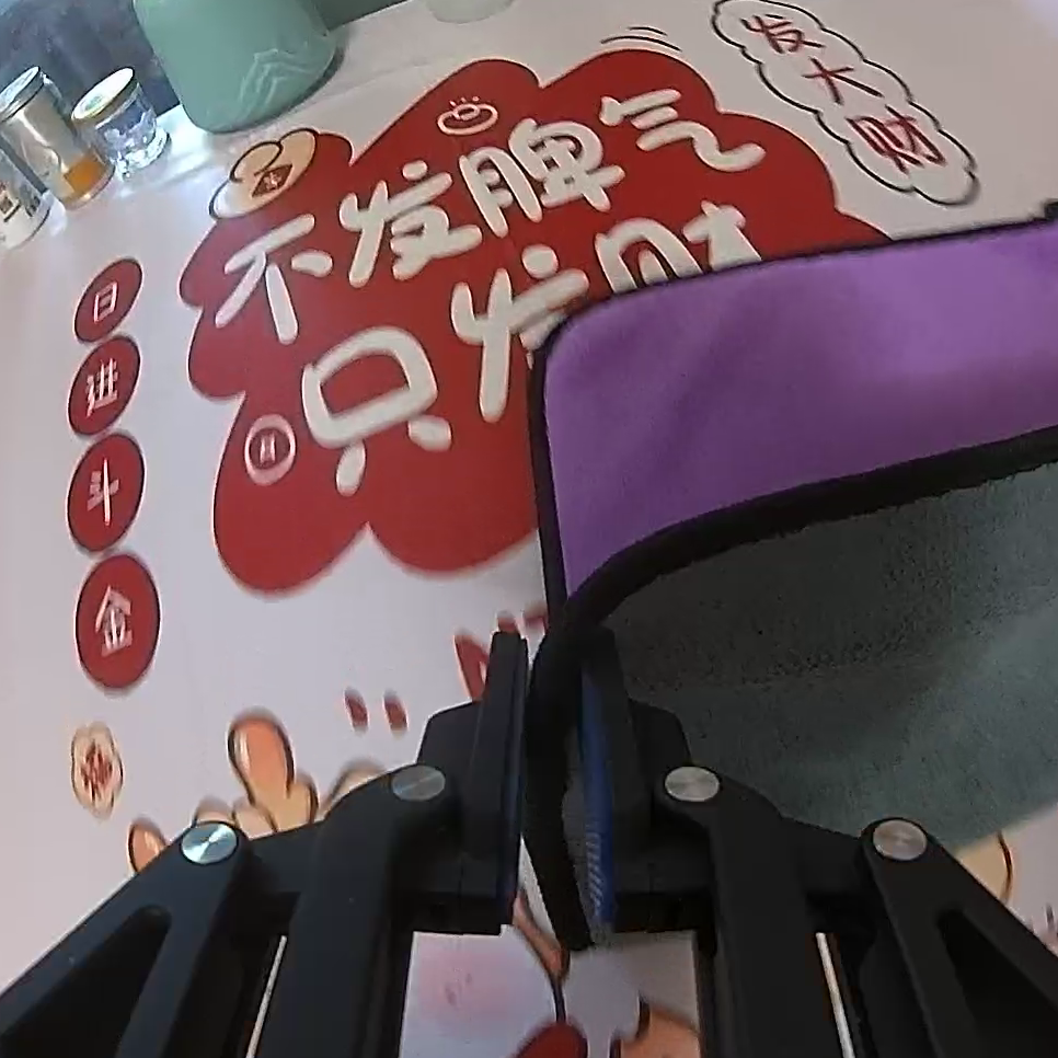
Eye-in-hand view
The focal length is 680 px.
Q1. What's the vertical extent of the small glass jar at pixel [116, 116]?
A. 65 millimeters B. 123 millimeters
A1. A

